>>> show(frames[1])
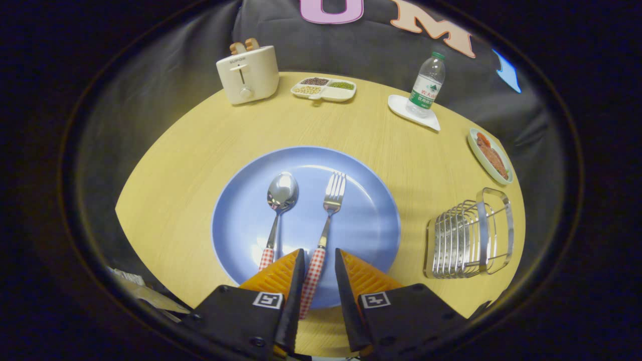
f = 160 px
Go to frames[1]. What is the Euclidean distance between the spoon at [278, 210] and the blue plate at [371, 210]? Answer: 11.2 cm
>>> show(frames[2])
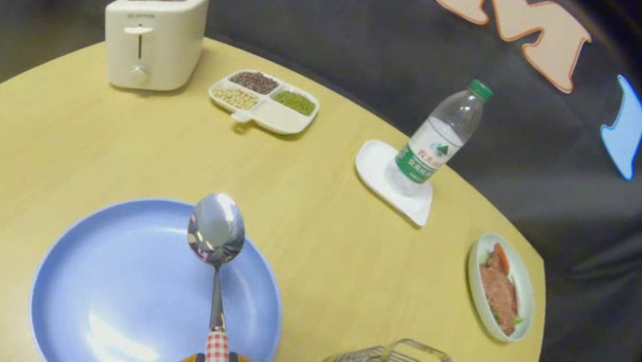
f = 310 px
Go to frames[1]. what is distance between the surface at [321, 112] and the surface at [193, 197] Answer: 30.8 cm
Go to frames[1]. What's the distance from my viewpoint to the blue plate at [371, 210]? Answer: 19.2 cm
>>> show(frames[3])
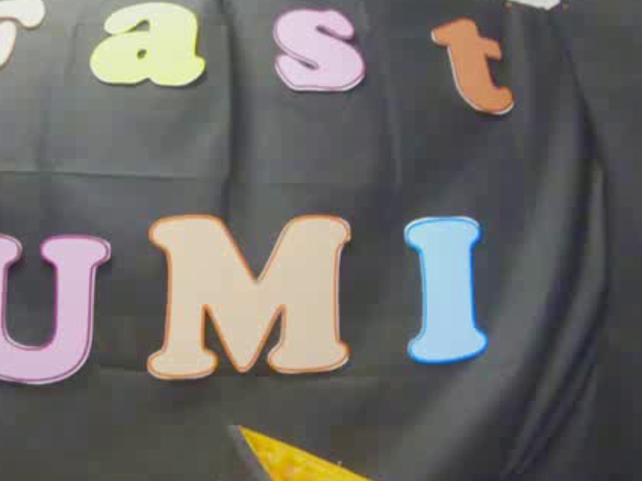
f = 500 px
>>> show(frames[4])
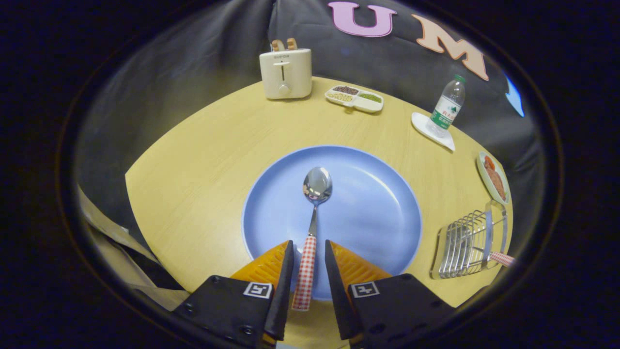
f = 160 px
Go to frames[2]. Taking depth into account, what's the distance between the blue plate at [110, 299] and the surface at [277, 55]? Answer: 68.9 cm
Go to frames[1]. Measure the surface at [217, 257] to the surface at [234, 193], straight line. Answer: 9.2 cm
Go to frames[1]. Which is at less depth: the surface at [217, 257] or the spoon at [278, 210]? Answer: the surface at [217, 257]
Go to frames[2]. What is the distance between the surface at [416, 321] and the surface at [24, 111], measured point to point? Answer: 63.5 cm
